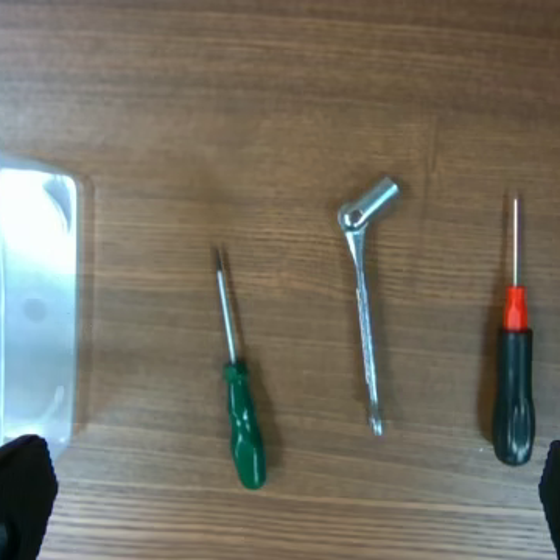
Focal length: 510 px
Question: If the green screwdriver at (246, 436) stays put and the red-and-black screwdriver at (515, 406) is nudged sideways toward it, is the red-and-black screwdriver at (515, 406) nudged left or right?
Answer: left

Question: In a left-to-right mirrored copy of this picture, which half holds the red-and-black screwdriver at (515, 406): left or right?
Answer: left

